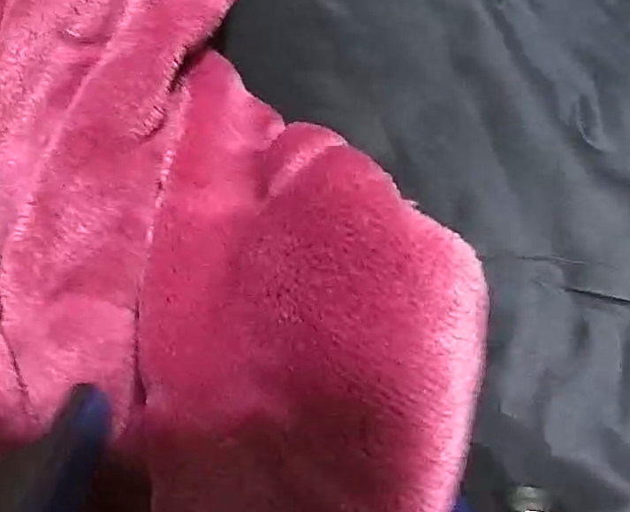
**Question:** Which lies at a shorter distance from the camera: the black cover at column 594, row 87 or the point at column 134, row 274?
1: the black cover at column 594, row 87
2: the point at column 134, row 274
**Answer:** 2

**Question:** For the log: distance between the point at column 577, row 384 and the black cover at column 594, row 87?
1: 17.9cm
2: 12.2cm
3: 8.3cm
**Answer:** 3

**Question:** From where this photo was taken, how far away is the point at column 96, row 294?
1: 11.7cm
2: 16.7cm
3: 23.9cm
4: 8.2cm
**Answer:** 1

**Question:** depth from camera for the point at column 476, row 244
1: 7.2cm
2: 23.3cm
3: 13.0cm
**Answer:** 3

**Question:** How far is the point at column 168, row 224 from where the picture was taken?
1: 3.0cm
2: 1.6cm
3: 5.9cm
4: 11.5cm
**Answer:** 4

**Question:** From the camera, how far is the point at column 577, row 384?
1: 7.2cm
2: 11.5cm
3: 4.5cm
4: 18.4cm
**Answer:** 2

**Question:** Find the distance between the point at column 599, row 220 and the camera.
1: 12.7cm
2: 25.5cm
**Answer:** 1

